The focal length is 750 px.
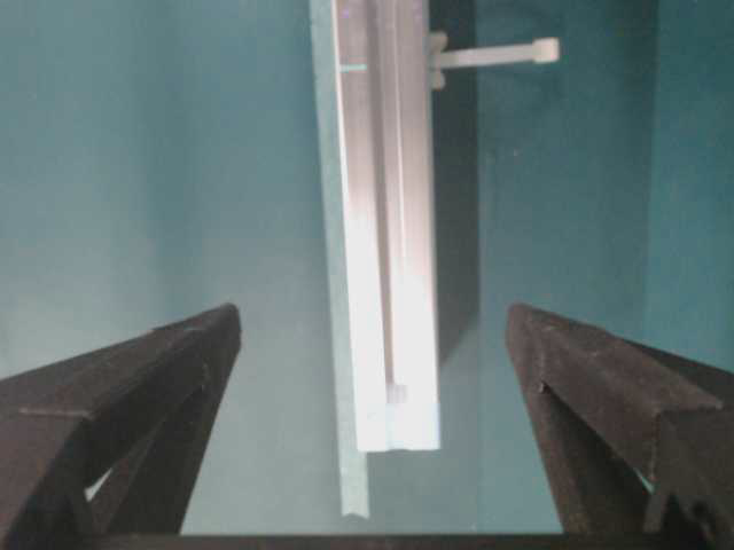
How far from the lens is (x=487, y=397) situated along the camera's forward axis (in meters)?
0.325

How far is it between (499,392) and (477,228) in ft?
0.242

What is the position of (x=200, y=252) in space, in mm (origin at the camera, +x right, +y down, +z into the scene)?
(-67, -14, 309)

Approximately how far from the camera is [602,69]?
285 millimetres

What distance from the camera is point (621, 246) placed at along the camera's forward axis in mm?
305

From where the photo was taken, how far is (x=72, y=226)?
1.003ft

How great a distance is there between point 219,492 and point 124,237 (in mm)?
124

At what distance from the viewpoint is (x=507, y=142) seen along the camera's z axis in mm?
294

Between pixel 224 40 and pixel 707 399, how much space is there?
0.239 m

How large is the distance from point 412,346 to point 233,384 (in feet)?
0.314

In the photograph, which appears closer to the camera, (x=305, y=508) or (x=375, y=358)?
(x=375, y=358)

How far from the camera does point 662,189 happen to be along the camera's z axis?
0.298m

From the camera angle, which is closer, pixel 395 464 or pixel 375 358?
pixel 375 358

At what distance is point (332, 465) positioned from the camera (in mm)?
338

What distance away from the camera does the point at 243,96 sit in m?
0.290

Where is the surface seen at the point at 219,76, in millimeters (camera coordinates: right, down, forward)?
(-55, -81, 288)

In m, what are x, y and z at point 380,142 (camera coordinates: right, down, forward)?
(0.006, -0.047, 0.244)

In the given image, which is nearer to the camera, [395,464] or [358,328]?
[358,328]

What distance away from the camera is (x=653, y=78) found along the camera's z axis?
0.286 meters

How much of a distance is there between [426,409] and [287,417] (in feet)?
0.250

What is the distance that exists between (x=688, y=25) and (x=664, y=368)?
0.222 meters
